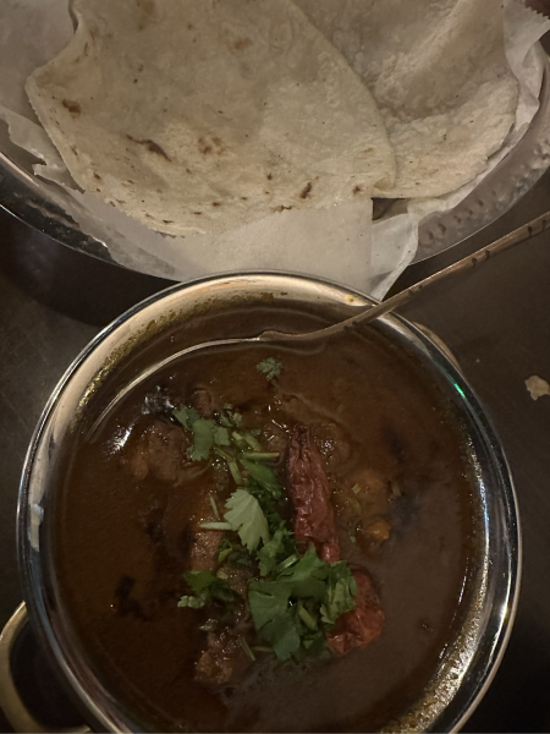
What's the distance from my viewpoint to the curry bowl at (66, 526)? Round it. That's 23 centimeters.
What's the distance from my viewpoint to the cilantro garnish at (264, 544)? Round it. That's 23 centimeters.
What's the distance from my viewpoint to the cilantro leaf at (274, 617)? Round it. That's 22 centimeters.
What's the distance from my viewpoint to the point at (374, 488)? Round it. That's 24 centimeters.
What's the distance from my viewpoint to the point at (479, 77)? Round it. That's 27 centimeters.
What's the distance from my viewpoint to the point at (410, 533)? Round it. That's 24 centimeters.
